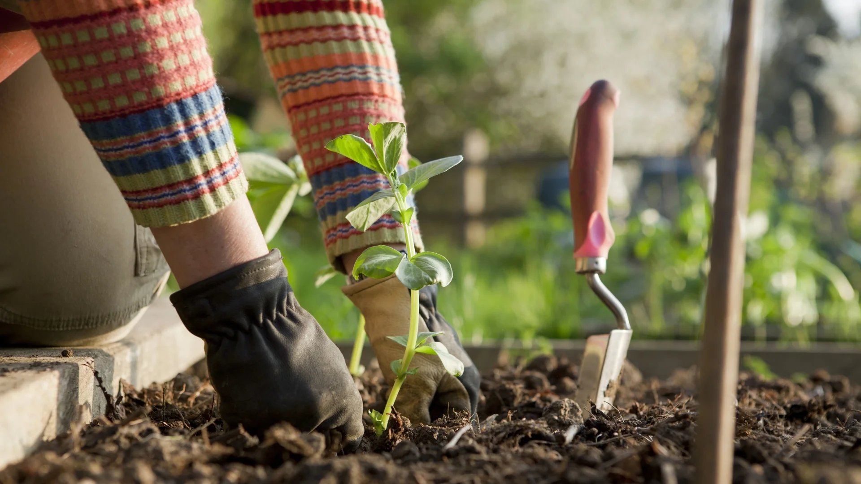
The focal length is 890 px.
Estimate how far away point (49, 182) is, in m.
0.66
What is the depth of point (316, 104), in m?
0.68
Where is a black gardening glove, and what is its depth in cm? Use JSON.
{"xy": [270, 354], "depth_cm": 54.0}
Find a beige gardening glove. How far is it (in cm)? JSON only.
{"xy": [430, 373], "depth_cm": 61.8}
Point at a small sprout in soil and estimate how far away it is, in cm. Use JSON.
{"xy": [390, 257], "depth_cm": 55.8}
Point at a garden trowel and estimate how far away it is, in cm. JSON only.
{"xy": [597, 239], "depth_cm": 67.5}
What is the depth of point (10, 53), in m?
0.64
